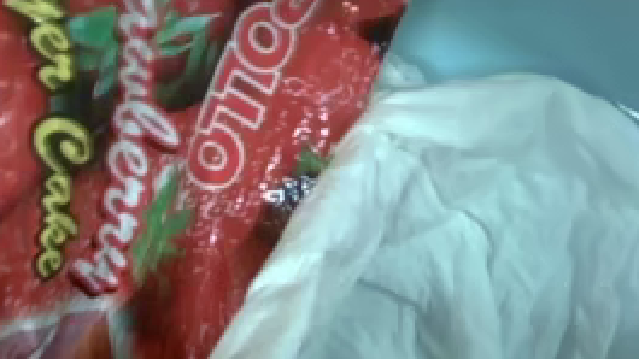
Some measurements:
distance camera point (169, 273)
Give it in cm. 8.0
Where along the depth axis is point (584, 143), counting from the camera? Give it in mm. 95
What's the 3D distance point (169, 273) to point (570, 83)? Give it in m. 0.052
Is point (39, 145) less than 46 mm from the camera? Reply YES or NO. NO
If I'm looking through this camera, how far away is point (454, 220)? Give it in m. 0.097
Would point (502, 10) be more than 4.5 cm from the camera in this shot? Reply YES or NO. YES
